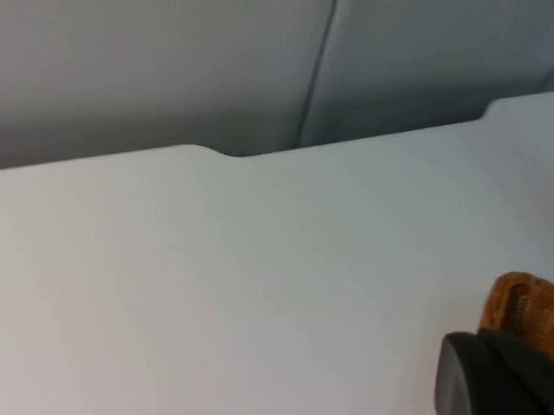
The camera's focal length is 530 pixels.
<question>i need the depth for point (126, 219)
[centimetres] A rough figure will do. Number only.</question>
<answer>54</answer>
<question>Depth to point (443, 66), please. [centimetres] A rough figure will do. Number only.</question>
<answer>67</answer>
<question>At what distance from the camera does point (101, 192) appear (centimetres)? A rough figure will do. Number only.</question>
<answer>55</answer>
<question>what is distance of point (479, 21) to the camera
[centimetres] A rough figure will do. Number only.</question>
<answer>62</answer>
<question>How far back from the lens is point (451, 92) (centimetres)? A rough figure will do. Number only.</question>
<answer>72</answer>
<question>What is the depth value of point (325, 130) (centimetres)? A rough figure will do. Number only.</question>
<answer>70</answer>
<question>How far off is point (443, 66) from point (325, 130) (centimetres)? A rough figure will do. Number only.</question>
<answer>17</answer>
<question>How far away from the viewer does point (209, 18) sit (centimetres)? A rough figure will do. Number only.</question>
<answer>51</answer>
